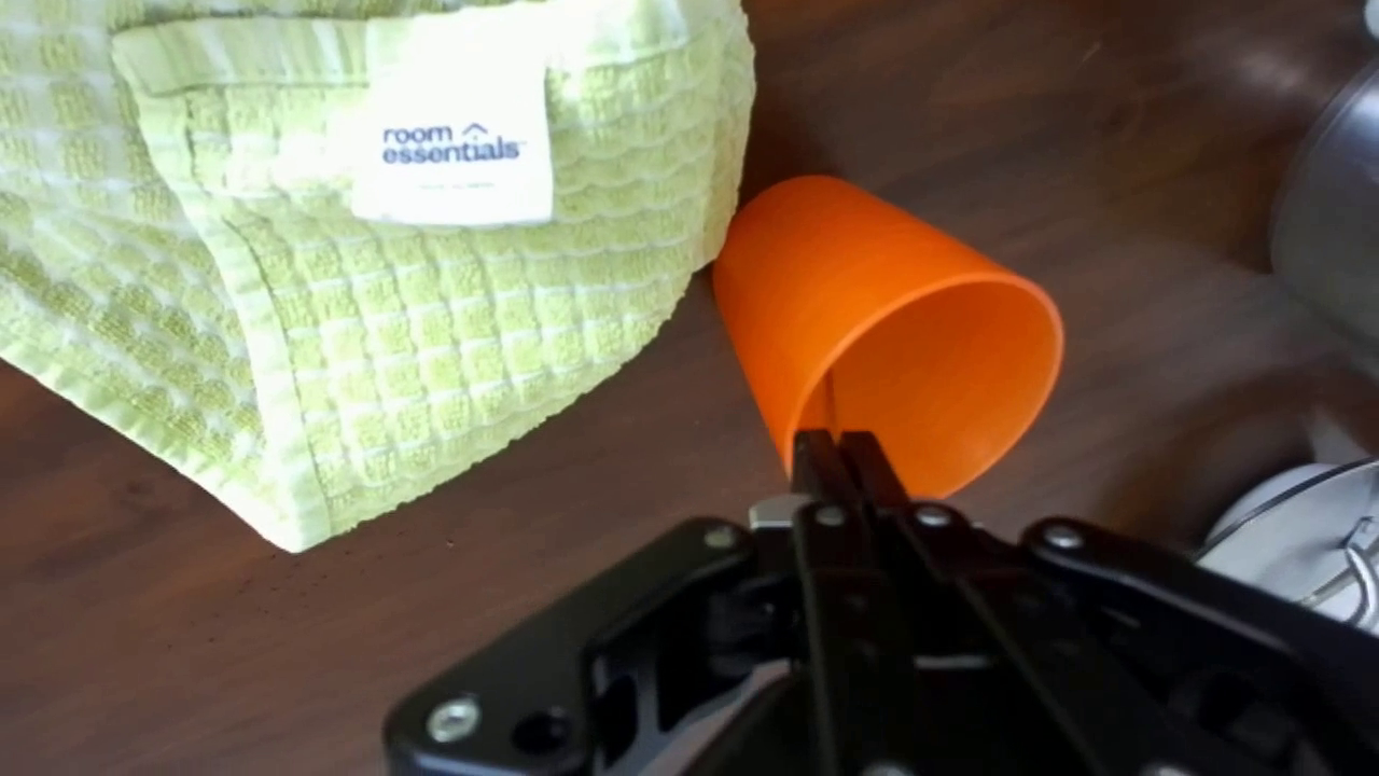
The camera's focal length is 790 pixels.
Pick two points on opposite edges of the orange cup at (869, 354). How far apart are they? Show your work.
Actual size ≈ 9.7 cm
Edges: (712, 268), (1020, 437)
Size in pixels = √((1020 − 712)² + (437 − 268)²) = 351 px
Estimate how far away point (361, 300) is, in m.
0.17
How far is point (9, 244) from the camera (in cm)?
17.2
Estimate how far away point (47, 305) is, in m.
0.18
